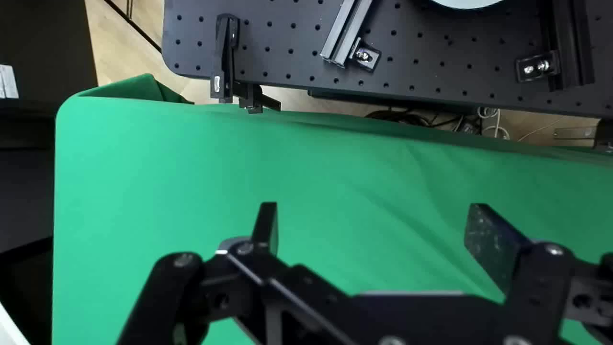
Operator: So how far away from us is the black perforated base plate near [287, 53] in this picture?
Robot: About 456mm.
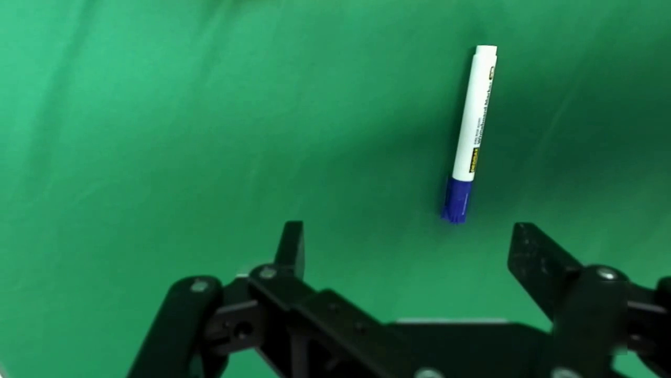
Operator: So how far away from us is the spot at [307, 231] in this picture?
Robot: About 310mm.
